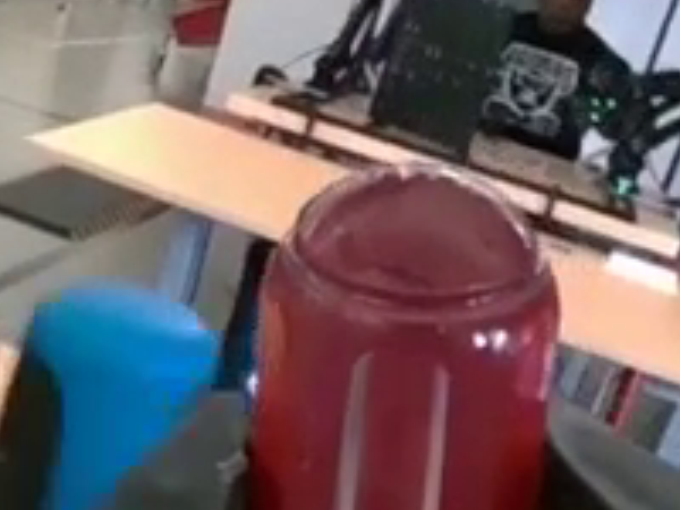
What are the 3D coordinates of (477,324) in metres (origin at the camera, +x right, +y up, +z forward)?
(0.010, -0.005, 0.083)

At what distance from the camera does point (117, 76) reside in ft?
16.508

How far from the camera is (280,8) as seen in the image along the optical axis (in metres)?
4.583

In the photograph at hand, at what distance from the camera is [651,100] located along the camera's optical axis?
314.0 cm

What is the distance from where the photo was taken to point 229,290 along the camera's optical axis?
2669 mm

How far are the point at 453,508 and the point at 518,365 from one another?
1.3cm

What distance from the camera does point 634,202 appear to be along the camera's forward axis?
9.992 ft

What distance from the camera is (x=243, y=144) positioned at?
2791 mm

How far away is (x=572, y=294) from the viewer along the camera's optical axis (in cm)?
240.6

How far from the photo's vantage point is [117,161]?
228.9 centimetres

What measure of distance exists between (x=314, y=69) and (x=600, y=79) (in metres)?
0.804

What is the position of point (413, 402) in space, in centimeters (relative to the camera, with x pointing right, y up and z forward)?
(0.5, -1.1, 8.4)

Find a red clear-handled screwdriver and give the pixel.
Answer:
(399,450)
